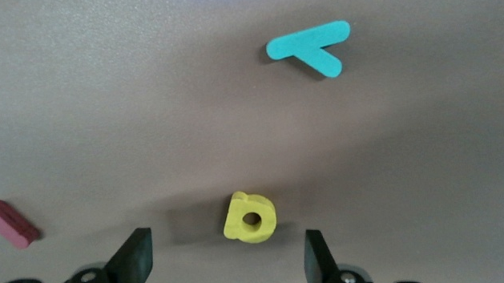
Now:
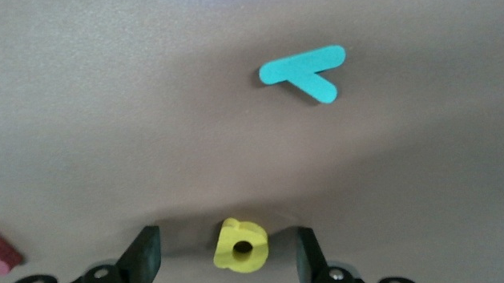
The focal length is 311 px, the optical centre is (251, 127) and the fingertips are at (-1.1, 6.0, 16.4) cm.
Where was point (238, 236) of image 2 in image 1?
[247, 208]
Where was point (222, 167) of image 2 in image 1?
[230, 142]
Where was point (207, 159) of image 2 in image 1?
[216, 134]
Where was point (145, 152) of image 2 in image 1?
[156, 129]
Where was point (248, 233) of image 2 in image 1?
[257, 205]
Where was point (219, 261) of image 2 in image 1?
[229, 232]
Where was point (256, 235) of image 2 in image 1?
[264, 207]
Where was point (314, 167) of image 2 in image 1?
[320, 141]
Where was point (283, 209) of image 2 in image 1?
[290, 185]
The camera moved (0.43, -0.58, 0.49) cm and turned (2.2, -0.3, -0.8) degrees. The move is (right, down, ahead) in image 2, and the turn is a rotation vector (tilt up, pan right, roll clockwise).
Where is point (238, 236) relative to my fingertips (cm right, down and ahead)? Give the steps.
Same point in image 1: (247, 208)
Lens distortion: small
With the camera's turn undone = (247, 208) rotated by (-2.2, 0.3, 0.8) degrees = (247, 221)
Parallax in y = 221 − 236 = -15 px
Pixels from centre = 221 − 127 = 94 px
Depth = (focal length × move down − pixels from centre × move ahead) / parallax = (311 × (-0.58) − 94 × 0.49) / (-15) = (-180.38 − 46.06) / (-15) = -226.44 / (-15) = 15.1 cm
Right of the camera = (x − centre x) × depth / focal length = (238 − 251) × 15.1 / 311 = -0.6 cm
Down from the camera = (y − centre y) × depth / focal length = (236 − 127) × 15.1 / 311 = 5.3 cm
From the fingertips = (right, down, depth) − fingertips = (-0.6, 5.3, 15.1) − (-1.1, 6.0, 16.4) = (0.5, -0.7, -1.3) cm
Between the fingers? yes
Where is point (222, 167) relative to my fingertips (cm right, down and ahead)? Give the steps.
Same point in image 1: (230, 142)
Lens distortion: small
With the camera's turn undone = (230, 142) rotated by (-2.2, 0.3, 0.8) degrees = (231, 154)
Parallax in y = 154 − 167 = -13 px
Pixels from centre = 154 − 127 = 27 px
Depth = (focal length × move down − pixels from centre × move ahead) / parallax = (311 × (-0.58) − 27 × 0.49) / (-13) = (-180.38 − 13.23) / (-13) = -193.61 / (-13) = 14.9 cm
Right of the camera = (x − centre x) × depth / focal length = (222 − 251) × 14.9 / 311 = -1.4 cm
Down from the camera = (y − centre y) × depth / focal length = (167 − 127) × 14.9 / 311 = 1.9 cm
From the fingertips = (right, down, depth) − fingertips = (-1.4, 1.9, 14.9) − (-1.1, 6.0, 16.4) = (-0.3, -4.1, -1.5) cm
Between the fingers? no
